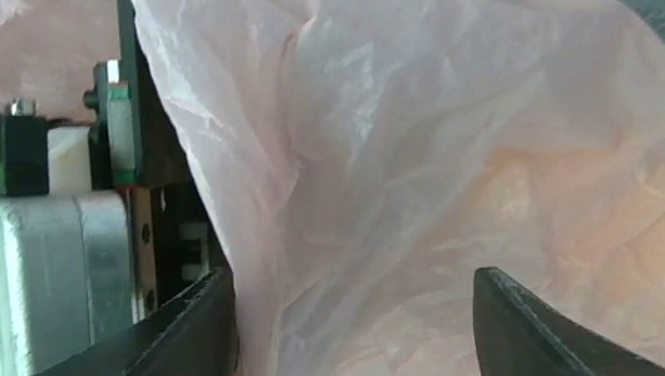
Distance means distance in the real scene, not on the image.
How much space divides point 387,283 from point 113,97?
0.280 ft

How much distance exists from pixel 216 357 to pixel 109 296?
1.27 inches

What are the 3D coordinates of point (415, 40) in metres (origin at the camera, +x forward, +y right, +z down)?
(0.158, 0.021, -0.036)

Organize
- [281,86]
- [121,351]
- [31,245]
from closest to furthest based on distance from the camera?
[121,351], [31,245], [281,86]

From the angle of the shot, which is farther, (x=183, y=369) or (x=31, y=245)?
(x=31, y=245)

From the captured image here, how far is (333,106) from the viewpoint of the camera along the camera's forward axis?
0.496 ft

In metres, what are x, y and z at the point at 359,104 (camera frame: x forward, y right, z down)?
(0.153, 0.007, -0.020)

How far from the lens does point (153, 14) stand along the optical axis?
0.13 meters

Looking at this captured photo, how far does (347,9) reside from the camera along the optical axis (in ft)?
0.50

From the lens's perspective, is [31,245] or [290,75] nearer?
[31,245]

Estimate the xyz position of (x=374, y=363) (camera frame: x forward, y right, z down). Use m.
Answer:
(0.163, 0.011, 0.045)

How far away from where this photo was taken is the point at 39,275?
12.4cm

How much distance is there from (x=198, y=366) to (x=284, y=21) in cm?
8.0

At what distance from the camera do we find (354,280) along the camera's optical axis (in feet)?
0.52

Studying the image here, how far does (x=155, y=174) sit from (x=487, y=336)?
0.10 m

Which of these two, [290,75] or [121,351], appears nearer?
[121,351]

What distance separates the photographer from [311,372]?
151mm

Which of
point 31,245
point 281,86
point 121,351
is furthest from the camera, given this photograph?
point 281,86

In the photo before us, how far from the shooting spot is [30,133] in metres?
0.13

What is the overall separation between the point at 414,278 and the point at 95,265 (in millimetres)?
78

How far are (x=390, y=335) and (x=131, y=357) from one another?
0.09m

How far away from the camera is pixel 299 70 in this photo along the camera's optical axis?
14.9 centimetres

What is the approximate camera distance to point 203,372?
10.8cm
